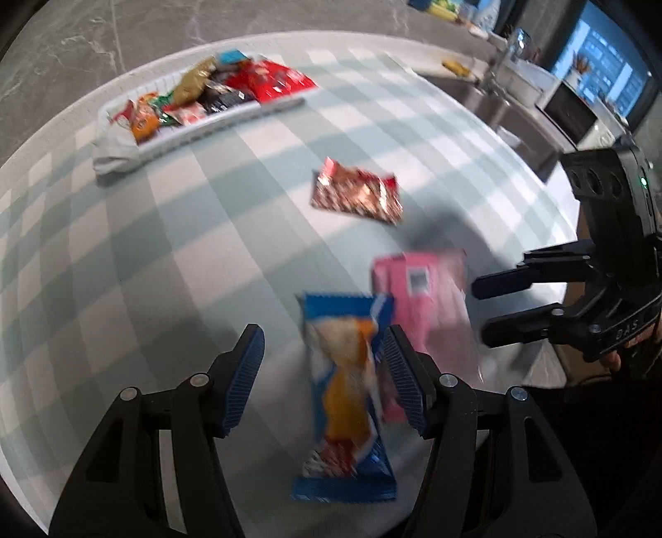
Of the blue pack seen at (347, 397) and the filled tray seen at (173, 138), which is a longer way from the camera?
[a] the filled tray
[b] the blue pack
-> a
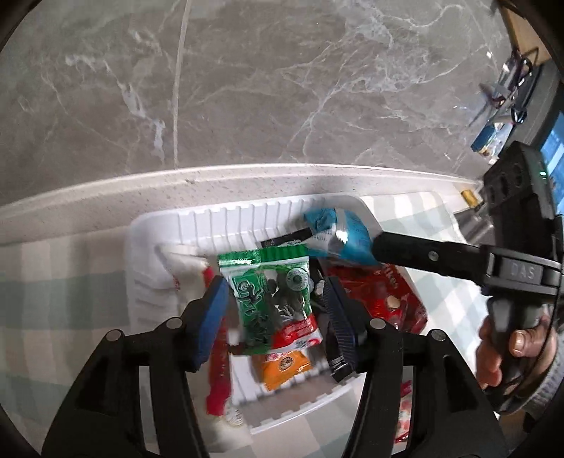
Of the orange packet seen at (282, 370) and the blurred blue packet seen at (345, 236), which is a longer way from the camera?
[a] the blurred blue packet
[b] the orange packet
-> a
